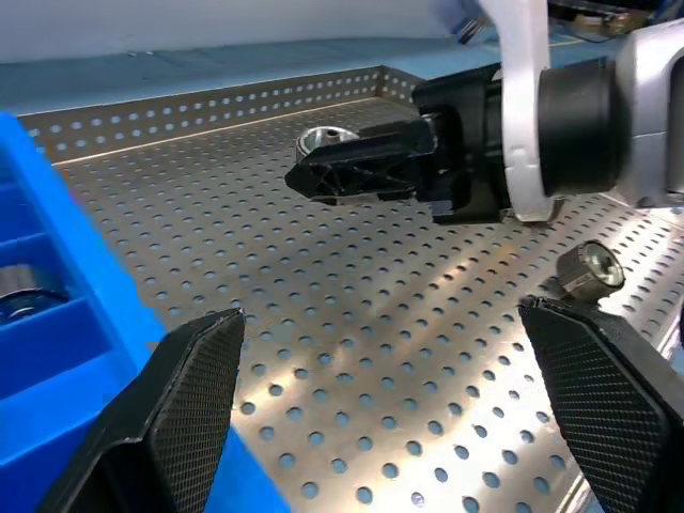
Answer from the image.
Operator: what's the real distance the surface at (539,417) to the surface at (499,447)
Answer in cm.
Robot: 3.1
Operator: The surface at (499,447) closer than 9 centimeters to the lens? True or false?
Robot: false
Operator: Given 30 centimeters, is the surface at (562,476) nearer the camera than that? True or false?
Robot: true
Operator: what depth is the surface at (480,330) at
Answer in cm.
Robot: 25.0
Operator: So how far away from us is the surface at (138,404) in this picture? Answer in cm.
Robot: 6.5
Operator: What's the camera depth reading for the surface at (492,130)? Answer in cm.
Robot: 15.9
Operator: Distance of the surface at (539,417) from the lens? Answer in cm.
Robot: 21.1
Operator: Say the depth of the surface at (557,179). Answer in cm.
Robot: 15.7
